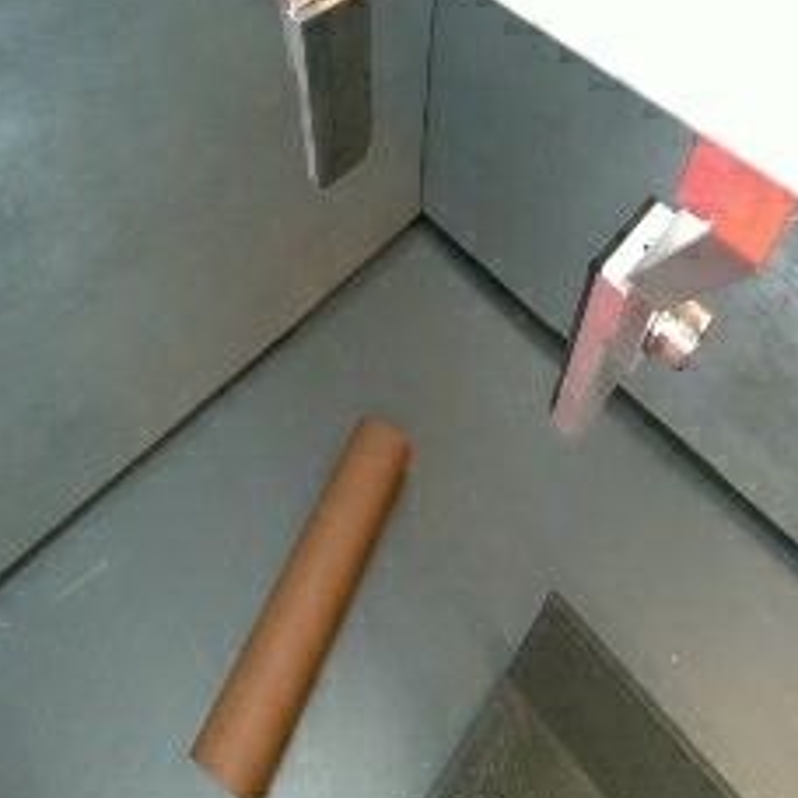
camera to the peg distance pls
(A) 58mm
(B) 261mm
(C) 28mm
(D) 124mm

B

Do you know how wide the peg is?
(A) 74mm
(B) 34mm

B

